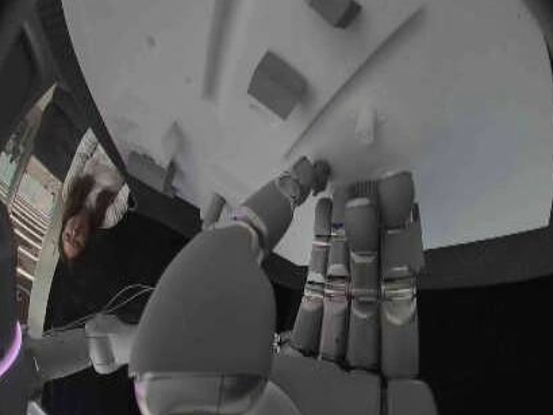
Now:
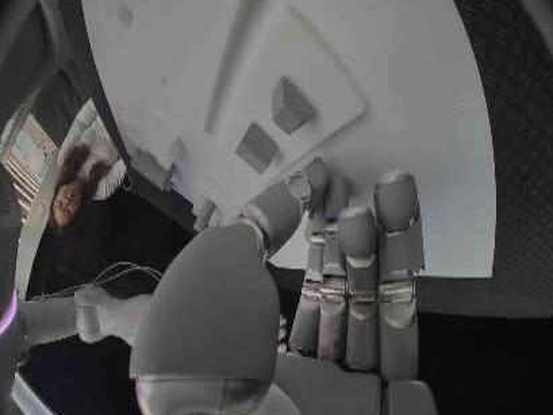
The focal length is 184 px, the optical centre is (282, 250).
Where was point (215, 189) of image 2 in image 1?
[223, 179]
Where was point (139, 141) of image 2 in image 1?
[132, 140]
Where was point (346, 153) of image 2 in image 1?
[395, 80]
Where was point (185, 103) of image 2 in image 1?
[178, 62]
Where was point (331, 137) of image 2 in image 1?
[375, 58]
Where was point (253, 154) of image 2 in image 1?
[274, 87]
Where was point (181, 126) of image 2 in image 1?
[176, 103]
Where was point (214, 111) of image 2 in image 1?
[214, 64]
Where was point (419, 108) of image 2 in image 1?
[478, 9]
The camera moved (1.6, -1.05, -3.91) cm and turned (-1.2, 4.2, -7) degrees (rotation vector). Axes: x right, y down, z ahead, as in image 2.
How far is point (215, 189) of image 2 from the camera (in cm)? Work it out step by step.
In image 1: (223, 179)
Lens distortion: too large to triangulate
Depth by eye ≈ 20.6 cm
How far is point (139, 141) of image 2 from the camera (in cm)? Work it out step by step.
In image 1: (132, 140)
Lens distortion: too large to triangulate
Depth by eye ≈ 17.5 cm
